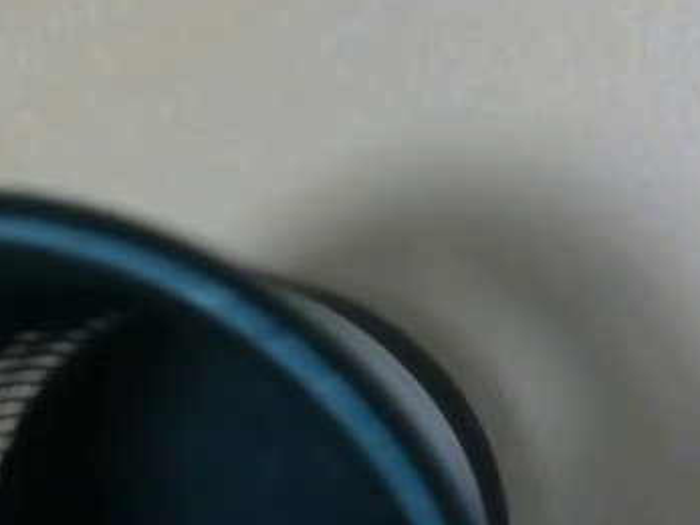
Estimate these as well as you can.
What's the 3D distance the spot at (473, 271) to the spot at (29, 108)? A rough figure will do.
7 centimeters.

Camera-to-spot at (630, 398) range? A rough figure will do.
18 centimeters.

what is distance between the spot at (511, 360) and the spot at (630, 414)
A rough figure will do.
2 centimeters.

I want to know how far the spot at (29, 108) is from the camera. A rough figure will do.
19 centimeters.

